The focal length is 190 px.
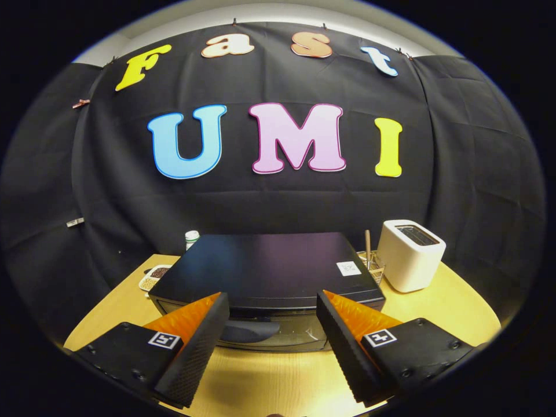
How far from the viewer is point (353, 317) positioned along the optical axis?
91 mm

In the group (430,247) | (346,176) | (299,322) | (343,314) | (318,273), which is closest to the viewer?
(343,314)

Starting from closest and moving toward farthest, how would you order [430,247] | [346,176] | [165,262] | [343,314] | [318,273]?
[343,314] < [318,273] < [430,247] < [165,262] < [346,176]

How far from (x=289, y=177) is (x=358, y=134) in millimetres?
368

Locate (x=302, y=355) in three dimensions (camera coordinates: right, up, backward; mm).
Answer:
(46, -301, -236)

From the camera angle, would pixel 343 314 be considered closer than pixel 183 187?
Yes

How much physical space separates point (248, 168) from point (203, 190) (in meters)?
0.199

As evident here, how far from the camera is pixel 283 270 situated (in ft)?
0.842

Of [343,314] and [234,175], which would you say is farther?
[234,175]

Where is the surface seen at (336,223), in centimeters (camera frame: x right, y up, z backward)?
(24.2, -7.2, -76.2)

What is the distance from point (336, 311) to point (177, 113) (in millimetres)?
848

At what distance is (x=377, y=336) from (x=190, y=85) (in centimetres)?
94.1

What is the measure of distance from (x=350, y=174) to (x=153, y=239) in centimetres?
90.4

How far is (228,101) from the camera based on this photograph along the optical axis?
2.010 ft

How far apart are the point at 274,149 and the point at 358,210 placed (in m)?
0.447

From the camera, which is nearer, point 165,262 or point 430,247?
point 430,247

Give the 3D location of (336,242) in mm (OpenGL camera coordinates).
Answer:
(109, -73, -339)

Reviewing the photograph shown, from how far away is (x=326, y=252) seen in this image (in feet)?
0.997

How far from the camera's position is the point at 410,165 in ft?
2.414

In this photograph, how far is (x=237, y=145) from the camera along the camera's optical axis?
25.94 inches

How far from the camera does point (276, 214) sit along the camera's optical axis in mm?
732

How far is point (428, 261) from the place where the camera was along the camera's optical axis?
0.323 metres

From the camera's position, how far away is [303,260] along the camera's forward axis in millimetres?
281
